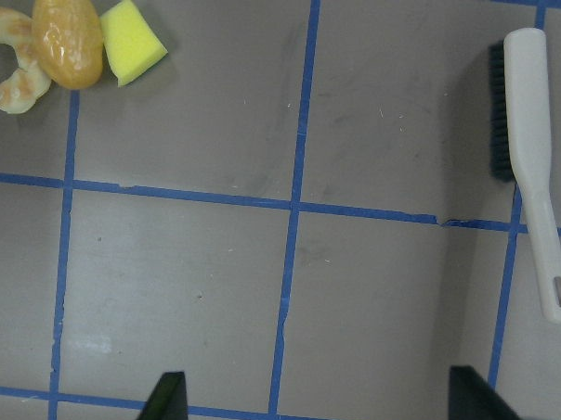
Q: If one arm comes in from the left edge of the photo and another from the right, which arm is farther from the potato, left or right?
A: right
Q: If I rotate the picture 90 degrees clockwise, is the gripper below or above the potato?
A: below
